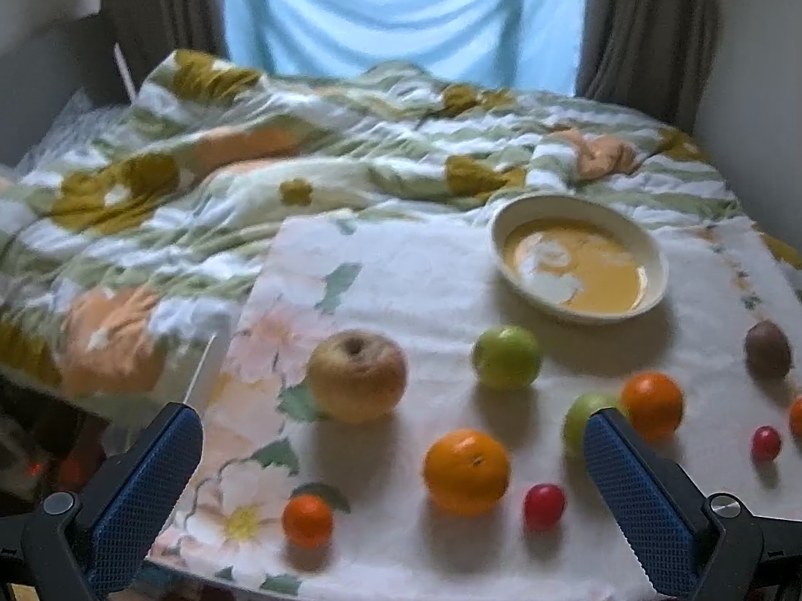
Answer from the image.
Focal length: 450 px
- Given that the red fruit seen at <545, 500> won't move, must the brown apple go left or right to reach it?
a. left
b. right
- b
- Should the blue cloth seen at <480, 1> go down or up in the frame in order to reach the brown apple?
a. down
b. up
- a
- The location of the orange seen at <468, 466>: how do I move the brown apple seen at <354, 368> there, using the camera's left/right, up/down and forward/back?
a. 7.2 cm left / 5.6 cm up / 3.9 cm back
b. 7.2 cm right / 5.6 cm up / 3.9 cm back
c. 7.2 cm left / 5.6 cm down / 3.9 cm back
d. 7.2 cm right / 5.6 cm down / 3.9 cm back
- d
